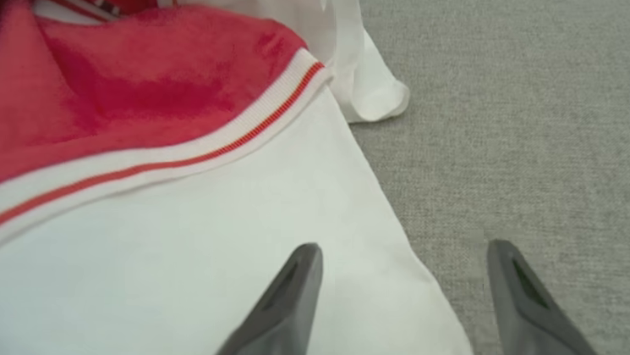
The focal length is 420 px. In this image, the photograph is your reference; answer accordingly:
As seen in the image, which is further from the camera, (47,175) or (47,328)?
(47,175)

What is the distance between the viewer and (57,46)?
0.17 metres

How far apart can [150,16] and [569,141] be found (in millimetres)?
160

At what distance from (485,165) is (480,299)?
0.172ft

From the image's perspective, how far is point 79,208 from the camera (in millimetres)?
122

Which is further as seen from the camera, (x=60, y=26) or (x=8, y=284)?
(x=60, y=26)

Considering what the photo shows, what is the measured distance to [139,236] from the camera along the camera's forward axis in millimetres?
121

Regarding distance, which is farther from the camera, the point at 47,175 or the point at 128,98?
the point at 128,98

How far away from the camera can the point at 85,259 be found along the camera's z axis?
4.44 inches

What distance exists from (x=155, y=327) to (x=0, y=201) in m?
0.05

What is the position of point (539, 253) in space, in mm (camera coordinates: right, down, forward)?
(67, 22, 115)

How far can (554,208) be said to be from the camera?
0.408 feet

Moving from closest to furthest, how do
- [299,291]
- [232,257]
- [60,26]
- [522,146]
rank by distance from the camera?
[299,291], [232,257], [522,146], [60,26]

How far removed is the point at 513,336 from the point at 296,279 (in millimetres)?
48

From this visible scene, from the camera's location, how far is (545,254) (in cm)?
11.4

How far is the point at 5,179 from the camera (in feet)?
0.40

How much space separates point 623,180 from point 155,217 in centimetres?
15.0

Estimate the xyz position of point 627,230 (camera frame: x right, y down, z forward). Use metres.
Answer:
(0.097, 0.016, 0.115)

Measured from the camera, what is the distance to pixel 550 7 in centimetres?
21.9

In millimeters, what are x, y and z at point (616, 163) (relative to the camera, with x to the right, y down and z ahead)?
(106, -6, 133)

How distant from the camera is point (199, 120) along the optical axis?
16.1cm

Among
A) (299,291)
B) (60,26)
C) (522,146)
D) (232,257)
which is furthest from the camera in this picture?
(60,26)

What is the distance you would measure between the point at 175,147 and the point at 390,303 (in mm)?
89
